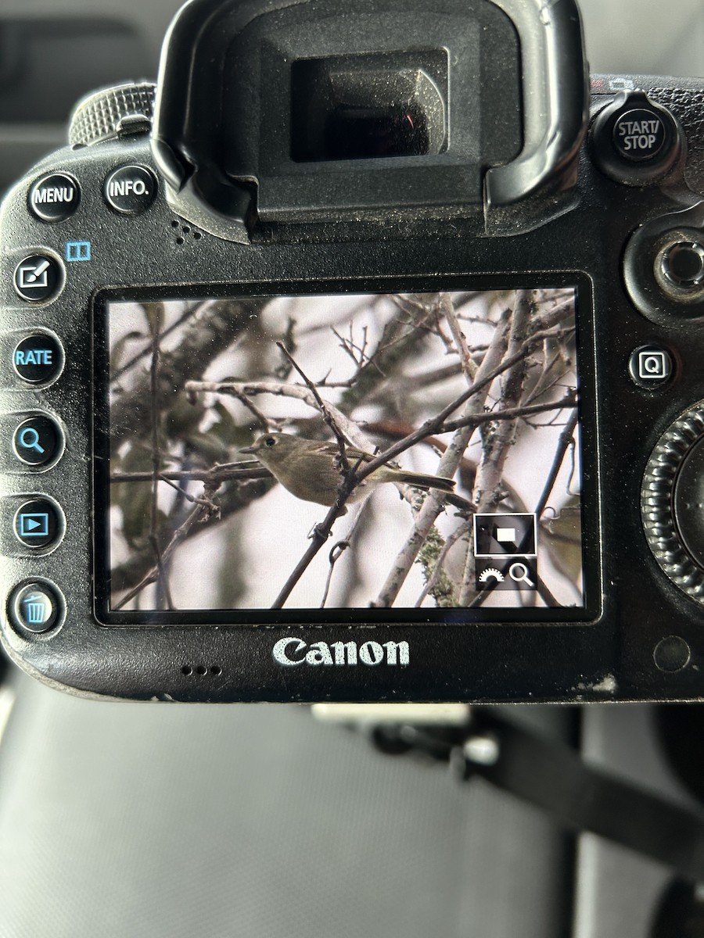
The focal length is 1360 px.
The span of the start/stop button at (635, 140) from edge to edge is 0.5in.
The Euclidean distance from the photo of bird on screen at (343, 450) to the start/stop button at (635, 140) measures 2.2in.
